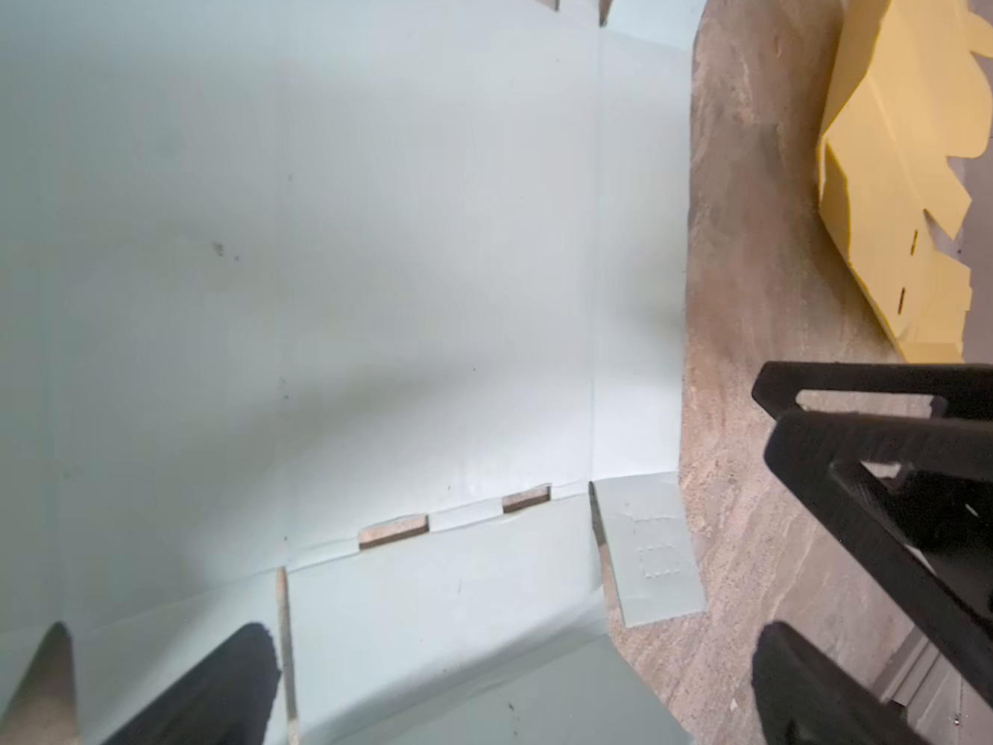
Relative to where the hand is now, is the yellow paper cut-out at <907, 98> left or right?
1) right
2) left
1
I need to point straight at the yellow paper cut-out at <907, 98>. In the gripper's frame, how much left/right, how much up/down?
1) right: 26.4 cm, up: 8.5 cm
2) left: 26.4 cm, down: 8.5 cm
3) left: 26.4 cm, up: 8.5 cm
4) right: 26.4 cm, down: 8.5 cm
1
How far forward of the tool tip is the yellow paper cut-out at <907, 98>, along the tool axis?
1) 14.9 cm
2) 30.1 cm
2
